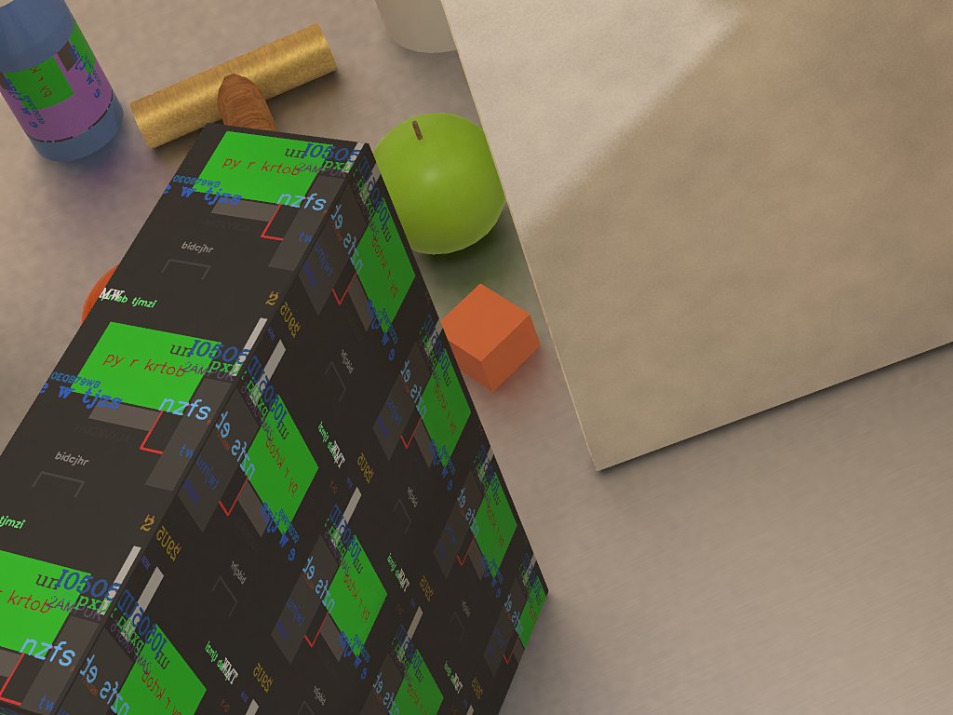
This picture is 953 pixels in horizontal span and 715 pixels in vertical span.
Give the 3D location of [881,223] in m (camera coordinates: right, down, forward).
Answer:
(0.158, -0.052, 0.685)

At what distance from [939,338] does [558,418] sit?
16.7cm

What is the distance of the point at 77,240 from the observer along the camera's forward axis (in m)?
0.927

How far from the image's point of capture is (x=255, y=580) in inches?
19.92

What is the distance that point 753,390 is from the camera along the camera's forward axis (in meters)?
0.742

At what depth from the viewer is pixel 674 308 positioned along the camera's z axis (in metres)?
0.690

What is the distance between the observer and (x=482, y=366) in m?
0.785

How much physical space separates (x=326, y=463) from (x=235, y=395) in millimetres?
61

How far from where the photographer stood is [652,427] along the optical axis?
0.743 meters

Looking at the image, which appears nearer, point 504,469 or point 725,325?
point 725,325

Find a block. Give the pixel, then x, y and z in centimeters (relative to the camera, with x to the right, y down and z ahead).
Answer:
[489, 336], at (0.6, -0.9, 78.9)

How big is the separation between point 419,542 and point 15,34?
0.435m

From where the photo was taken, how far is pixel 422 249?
836 mm

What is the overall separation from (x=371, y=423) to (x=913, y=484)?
268mm

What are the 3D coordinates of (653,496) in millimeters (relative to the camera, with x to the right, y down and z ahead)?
(75, 59, 745)

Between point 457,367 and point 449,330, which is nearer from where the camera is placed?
point 457,367

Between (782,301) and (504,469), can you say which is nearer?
(782,301)

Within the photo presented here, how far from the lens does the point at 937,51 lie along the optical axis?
62.4 cm
